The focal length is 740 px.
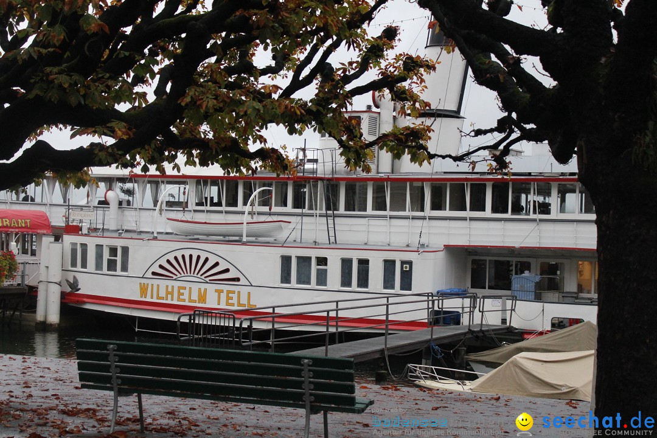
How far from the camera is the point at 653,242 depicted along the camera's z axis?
526 cm

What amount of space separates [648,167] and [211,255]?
63.0 ft

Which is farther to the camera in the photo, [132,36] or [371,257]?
[371,257]

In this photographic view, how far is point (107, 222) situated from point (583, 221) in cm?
1824

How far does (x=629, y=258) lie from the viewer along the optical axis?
5.29 metres

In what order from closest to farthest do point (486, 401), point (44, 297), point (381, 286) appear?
point (486, 401) < point (381, 286) < point (44, 297)

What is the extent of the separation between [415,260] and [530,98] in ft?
48.0

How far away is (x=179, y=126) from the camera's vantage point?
35.9 feet

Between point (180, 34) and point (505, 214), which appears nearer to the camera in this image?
point (180, 34)

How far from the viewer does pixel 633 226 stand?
5.30 metres

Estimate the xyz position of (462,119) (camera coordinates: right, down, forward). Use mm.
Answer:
(4792, -3554, 26391)

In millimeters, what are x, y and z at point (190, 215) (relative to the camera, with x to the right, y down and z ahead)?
(-5038, -144, 26891)

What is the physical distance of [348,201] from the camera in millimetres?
24188

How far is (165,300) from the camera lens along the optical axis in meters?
24.2

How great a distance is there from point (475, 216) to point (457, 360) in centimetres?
602

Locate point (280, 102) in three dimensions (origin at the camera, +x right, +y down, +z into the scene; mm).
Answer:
(-555, -1354, 8586)

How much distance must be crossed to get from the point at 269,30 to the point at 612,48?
150 inches

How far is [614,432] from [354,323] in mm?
16136

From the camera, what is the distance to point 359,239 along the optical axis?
23.6m

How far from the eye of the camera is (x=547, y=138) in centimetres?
739

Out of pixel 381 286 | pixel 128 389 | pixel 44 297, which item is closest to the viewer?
pixel 128 389

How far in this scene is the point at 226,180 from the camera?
26.2 meters

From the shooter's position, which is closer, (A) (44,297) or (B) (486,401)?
(B) (486,401)
